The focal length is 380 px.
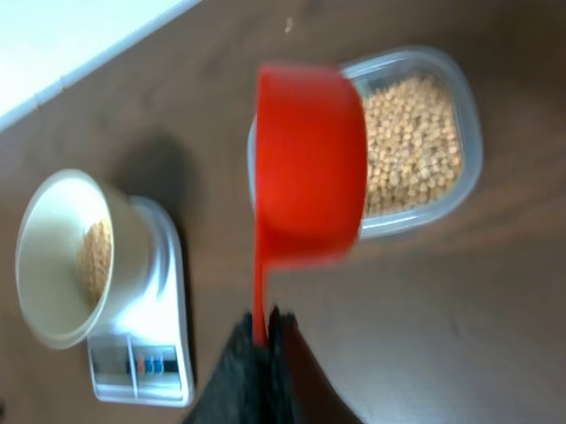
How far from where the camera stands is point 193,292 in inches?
15.98

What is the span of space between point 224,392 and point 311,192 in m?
0.046

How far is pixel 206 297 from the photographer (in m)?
0.396

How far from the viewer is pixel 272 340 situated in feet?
0.259

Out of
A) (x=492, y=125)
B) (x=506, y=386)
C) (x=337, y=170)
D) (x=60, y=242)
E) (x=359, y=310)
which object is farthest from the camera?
(x=60, y=242)

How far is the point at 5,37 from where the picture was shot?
0.463 m

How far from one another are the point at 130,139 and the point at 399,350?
40.3 cm

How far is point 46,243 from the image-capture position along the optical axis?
42.0cm

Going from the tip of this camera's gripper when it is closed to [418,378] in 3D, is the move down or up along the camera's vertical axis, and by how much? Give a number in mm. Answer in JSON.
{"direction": "down", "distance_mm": 90}

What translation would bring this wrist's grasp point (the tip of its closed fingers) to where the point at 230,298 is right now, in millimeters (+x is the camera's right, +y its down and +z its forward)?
(-46, 53, 287)

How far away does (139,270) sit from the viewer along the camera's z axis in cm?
36.5

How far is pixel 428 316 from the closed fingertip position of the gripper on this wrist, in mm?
235

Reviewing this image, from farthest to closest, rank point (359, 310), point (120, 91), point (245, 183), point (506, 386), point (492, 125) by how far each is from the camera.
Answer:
point (120, 91) → point (245, 183) → point (359, 310) → point (492, 125) → point (506, 386)

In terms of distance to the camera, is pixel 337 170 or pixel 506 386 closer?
pixel 337 170

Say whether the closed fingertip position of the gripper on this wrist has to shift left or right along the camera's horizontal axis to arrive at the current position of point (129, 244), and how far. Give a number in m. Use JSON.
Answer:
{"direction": "left", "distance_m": 0.138}

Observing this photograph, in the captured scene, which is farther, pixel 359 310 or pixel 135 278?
pixel 135 278

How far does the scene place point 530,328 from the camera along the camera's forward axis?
26.5cm

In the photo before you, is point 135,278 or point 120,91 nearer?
point 135,278

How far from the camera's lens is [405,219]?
247 millimetres

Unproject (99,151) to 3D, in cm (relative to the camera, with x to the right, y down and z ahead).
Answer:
(-25.9, -8.6, 52.0)

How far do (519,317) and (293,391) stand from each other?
0.860 ft

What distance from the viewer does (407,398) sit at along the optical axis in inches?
11.57

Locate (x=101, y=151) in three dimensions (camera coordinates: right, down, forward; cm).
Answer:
(-25.4, -8.5, 51.7)

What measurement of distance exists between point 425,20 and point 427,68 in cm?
9.7

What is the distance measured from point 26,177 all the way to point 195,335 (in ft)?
1.463

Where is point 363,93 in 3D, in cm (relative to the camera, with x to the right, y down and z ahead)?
(5.9, -8.8, 28.7)

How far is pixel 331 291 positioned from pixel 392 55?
190 mm
